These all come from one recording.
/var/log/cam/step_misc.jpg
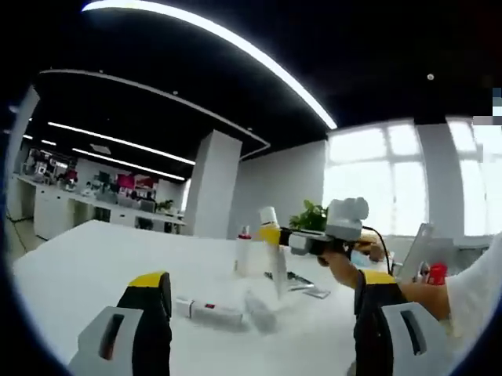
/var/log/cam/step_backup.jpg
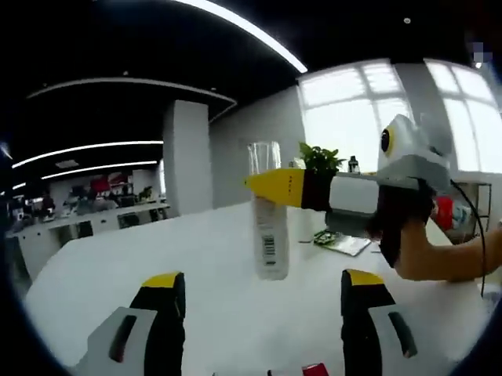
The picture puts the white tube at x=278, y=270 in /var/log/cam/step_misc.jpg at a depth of 31 cm.
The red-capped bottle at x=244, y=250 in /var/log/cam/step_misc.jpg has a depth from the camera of 51 cm.
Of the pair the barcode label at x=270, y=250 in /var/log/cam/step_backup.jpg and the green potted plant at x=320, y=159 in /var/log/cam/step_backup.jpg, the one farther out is the green potted plant.
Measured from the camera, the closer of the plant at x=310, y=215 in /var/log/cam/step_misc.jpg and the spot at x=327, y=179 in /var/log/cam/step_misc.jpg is the plant at x=310, y=215 in /var/log/cam/step_misc.jpg.
